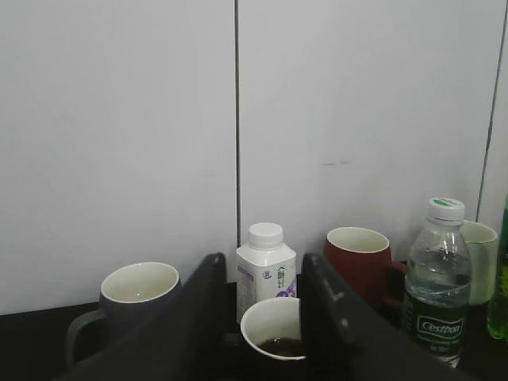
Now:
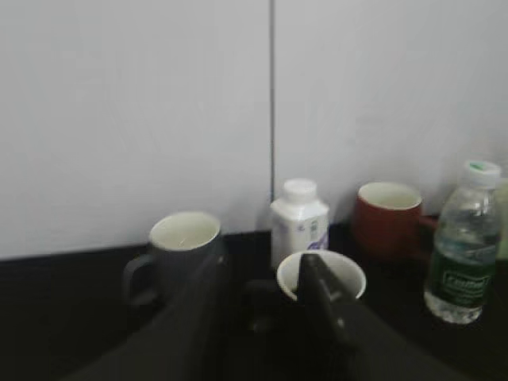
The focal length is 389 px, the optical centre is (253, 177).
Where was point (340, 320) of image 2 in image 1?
on the gripper
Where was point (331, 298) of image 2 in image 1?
on the gripper
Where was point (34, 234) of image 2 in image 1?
out of view
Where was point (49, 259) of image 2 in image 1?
out of view
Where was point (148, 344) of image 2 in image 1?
on the gripper
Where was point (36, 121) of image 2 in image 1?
out of view
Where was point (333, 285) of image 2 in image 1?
on the gripper
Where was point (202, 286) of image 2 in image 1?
on the gripper
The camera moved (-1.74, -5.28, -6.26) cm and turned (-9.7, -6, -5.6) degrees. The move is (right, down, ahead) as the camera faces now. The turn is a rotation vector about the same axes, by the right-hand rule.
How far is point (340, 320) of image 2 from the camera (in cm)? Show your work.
Match in image 1: it moves with the camera, so can't triangulate
Estimated depth ≈ 8.0 cm
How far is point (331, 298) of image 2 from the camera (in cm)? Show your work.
Match in image 1: it moves with the camera, so can't triangulate
Estimated depth ≈ 8.9 cm
